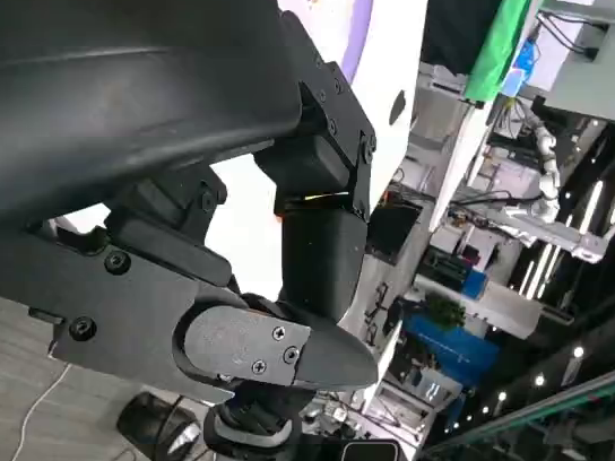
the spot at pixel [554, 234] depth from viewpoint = 2.15 metres.
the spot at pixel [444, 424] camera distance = 5.01 metres.
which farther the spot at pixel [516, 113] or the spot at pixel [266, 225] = The spot at pixel [516, 113].
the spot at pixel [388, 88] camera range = 0.62 metres.
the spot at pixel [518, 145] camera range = 2.47 metres.
